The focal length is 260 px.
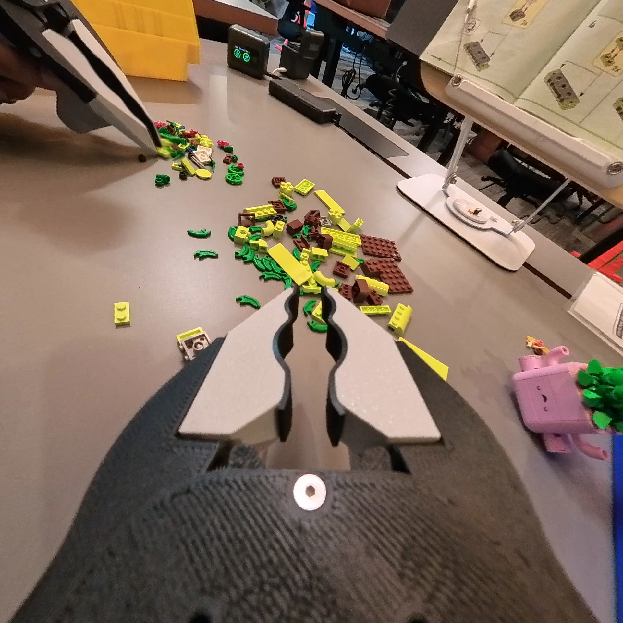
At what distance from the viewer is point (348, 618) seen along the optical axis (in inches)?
1.44

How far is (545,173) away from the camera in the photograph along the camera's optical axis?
1639 mm

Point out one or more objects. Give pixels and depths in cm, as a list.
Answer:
- grey table (84, 236): 20.0 cm
- open instruction booklet (539, 60): 27.8 cm
- lit screen (248, 52): 52.0 cm
- yellow bin (148, 37): 36.3 cm
- white stand (472, 215): 41.8 cm
- lone lime two-stud plate (122, 314): 16.9 cm

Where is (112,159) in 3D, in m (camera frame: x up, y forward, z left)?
(0.153, 0.263, 0.200)

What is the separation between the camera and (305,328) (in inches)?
8.29

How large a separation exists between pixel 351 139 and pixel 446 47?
0.201 m

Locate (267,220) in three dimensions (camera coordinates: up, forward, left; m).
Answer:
(0.097, 0.278, 0.047)

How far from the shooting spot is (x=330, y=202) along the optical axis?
333 millimetres

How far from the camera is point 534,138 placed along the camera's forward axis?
285 millimetres

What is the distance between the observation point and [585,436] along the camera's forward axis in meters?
0.228

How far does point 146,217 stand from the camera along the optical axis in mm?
231

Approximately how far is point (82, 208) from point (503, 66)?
1.484ft

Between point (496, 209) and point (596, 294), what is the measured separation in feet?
0.713

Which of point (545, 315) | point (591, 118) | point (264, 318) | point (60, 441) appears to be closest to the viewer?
point (264, 318)

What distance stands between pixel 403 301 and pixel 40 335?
0.276 m

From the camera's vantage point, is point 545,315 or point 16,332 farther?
point 545,315

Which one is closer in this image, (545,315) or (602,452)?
(602,452)

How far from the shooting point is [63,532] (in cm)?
11.1
